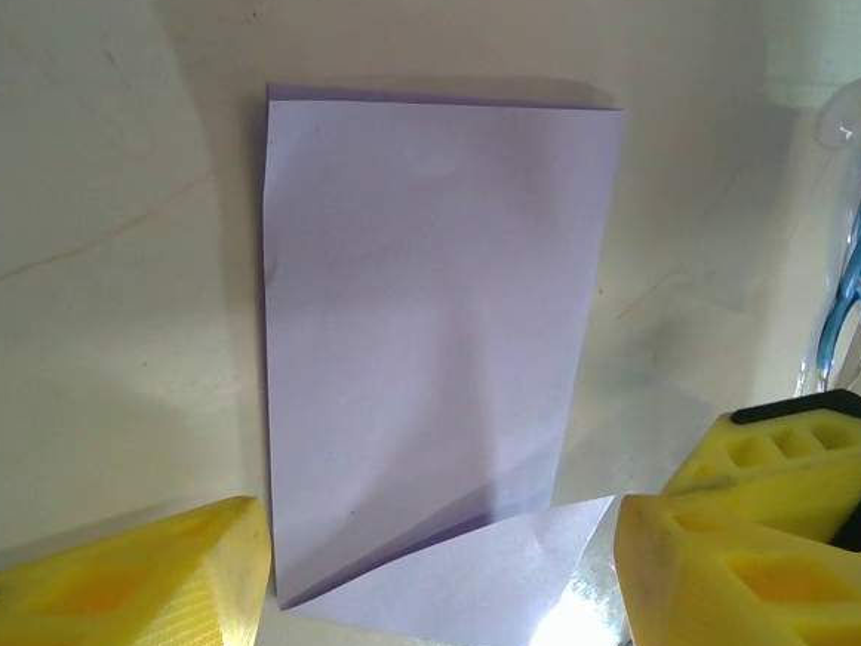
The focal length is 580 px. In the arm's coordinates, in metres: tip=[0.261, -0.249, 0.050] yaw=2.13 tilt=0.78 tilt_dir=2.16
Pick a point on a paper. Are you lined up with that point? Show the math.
Paper: at (433, 231)
Going straight down, the gripper lands at: (320, 435)
Error right in the picture ~ 0.030 m
Error up in the picture ~ 0.035 m
Picture right, in the arm's axes = (cos(yaw), sin(yaw)) = (cos(2.13), sin(2.13)) = (-0.531, 0.848)
Picture up, in the arm's axes = (-sin(yaw), cos(yaw)) = (-0.848, -0.531)
Move = error right * picture right + error up * picture up = 0.030 * (-0.531, 0.848) + 0.035 * (-0.848, -0.531) = (-0.046, 0.007) m
Target = tip + move = (0.261, -0.249) + (-0.046, 0.007) = (0.215, -0.242) m
Length of the move = sqrt((-0.046)**2 + 0.007**2) = 0.047 m
Lined up (within 0.02 m)? 0.047 >= 0.02, so no
